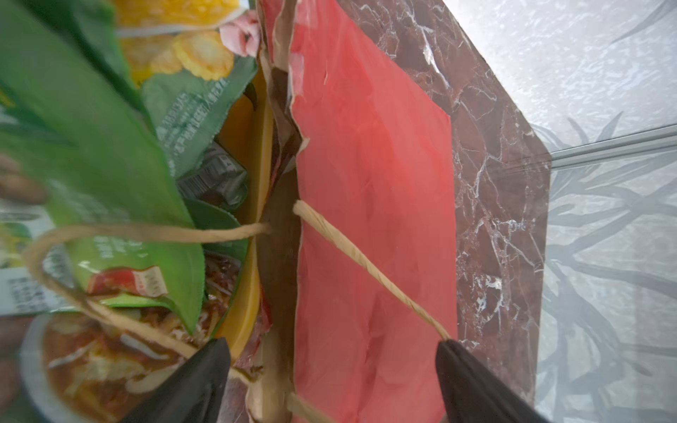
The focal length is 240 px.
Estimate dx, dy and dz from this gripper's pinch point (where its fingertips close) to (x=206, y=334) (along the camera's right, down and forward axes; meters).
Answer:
(-0.068, 0.011, 0.034)

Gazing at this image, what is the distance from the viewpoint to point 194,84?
102 millimetres

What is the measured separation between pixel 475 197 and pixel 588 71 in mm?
310

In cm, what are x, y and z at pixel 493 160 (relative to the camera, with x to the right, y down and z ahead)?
(27.6, -8.3, 40.4)

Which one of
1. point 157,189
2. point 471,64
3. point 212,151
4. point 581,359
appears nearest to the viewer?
point 157,189

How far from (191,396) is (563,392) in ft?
2.22

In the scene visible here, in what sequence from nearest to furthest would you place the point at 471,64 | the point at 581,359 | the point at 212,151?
the point at 212,151 < the point at 471,64 < the point at 581,359

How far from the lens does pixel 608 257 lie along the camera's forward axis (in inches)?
18.58

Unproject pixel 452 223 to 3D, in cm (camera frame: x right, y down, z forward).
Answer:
(15.4, 1.2, 30.0)

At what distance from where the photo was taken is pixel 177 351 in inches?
4.49

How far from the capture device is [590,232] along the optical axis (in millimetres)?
506

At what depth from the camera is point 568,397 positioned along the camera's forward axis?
0.45 m

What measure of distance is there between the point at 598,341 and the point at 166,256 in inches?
27.46

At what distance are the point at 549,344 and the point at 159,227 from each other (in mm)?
707

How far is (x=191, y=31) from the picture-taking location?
108 mm

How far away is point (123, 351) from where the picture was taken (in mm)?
103

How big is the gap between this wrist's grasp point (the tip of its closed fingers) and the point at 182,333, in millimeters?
81

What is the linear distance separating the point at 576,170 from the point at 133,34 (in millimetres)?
812

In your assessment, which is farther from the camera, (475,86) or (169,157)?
(475,86)

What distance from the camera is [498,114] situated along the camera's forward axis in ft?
1.39

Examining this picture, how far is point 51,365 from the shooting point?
88 mm

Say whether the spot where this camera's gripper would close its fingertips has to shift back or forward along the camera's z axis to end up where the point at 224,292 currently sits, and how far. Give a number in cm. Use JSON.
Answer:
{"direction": "forward", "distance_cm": 4.6}

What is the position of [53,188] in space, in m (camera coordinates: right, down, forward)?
(-0.080, -0.007, 0.069)

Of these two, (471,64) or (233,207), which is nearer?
(233,207)

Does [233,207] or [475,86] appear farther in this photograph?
[475,86]

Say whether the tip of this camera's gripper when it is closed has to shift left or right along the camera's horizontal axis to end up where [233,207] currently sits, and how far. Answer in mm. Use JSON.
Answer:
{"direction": "left", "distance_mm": 54}

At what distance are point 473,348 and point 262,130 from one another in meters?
0.39
